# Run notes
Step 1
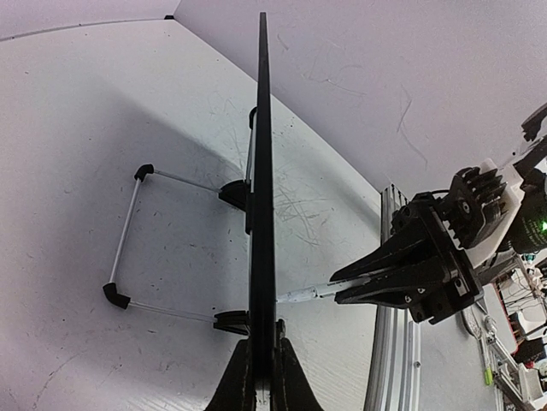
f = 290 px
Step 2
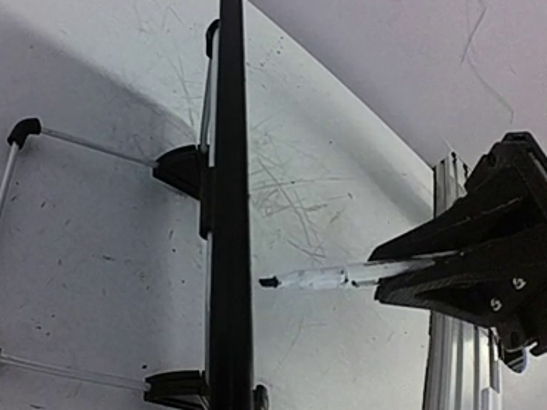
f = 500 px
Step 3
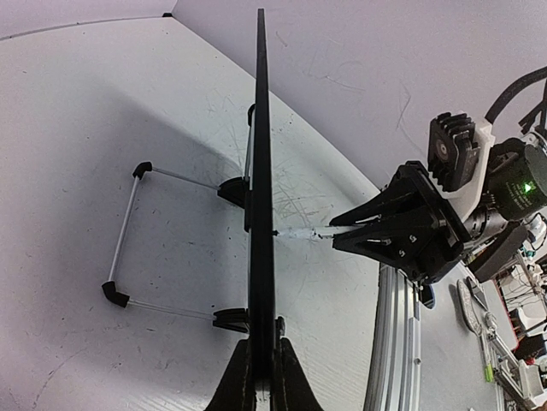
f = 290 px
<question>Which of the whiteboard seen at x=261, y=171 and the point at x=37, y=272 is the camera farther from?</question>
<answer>point at x=37, y=272</answer>
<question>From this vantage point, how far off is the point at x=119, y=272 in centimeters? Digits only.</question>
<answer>22.6</answer>
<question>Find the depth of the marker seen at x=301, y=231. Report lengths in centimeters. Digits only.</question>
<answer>20.9</answer>
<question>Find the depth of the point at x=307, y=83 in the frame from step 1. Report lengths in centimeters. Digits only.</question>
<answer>65.9</answer>
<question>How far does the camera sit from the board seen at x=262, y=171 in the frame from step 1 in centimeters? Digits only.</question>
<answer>9.0</answer>
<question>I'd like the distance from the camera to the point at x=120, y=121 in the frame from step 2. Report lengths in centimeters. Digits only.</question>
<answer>35.9</answer>
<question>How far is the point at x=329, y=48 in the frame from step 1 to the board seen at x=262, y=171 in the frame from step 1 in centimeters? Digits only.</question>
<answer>63.4</answer>
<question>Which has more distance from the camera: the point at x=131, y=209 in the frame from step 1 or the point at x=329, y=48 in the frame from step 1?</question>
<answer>point at x=329, y=48 in the frame from step 1</answer>
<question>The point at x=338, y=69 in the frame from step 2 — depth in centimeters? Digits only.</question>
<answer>70.7</answer>
